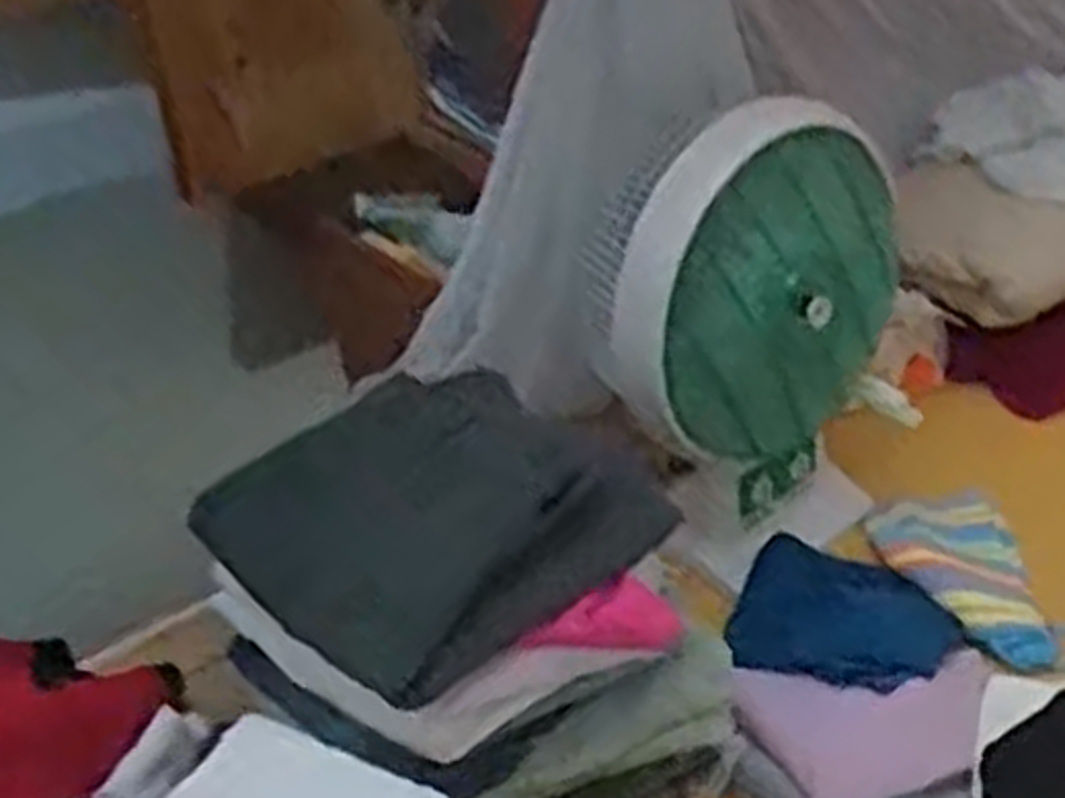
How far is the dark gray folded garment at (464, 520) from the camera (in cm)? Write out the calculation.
Edge pixels: (283, 633), (590, 429)
Actual size ≈ 24.6 cm
Size in pixels = sqrt((590 - 283)^2 + (633 - 429)^2) = 369 px
Focal length ≈ 1540 px
Depth = focal length * actual size / size in pixels = 1540 * 24.6 / 369 = 102.7 cm
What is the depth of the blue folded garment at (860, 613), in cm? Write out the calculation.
Edge pixels: (746, 575), (964, 648)
Actual size ≈ 19.6 cm
Size in pixels = sqrt((964 - 746)^2 + (648 - 575)^2) = 230 px
Depth = focal length * actual size / size in pixels = 1540 * 19.6 / 230 = 131.2 cm
